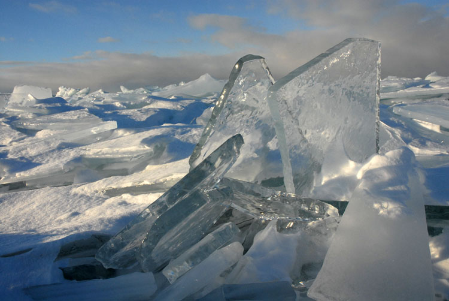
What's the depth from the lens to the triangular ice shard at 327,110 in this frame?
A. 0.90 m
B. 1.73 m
B
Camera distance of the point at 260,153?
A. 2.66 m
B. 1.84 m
B
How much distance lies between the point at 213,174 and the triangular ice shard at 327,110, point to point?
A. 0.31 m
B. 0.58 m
B
